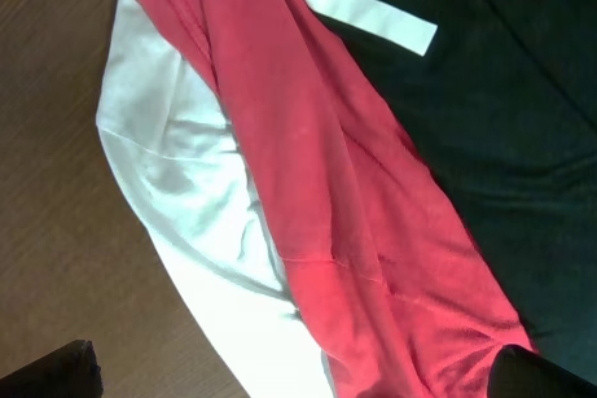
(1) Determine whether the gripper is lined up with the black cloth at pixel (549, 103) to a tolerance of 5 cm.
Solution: no
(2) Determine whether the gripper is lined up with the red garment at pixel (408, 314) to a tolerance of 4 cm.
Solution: no
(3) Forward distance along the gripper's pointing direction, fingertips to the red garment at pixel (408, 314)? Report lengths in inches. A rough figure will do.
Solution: 4 in
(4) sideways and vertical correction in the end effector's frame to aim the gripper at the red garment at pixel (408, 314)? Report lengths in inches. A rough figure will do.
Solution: right 2 in; down 3 in
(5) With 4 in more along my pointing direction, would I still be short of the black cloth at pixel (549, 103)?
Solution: yes
